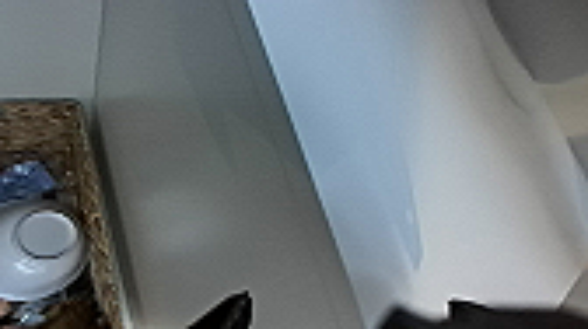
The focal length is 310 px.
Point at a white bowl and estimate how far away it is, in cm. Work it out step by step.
Position in the image: (40, 236)
Endpoints: (42, 201), (42, 295)
Apparent span = 295 − 201 = 94 px
Physical span ≈ 16.9 cm
Depth = focal length × physical span / apparent span = 310 × 16.9 / 94 = 55.7 cm
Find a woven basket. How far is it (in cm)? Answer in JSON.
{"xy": [43, 138], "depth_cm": 62.5}
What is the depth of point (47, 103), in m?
0.611
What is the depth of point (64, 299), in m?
0.583
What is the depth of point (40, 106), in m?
0.605
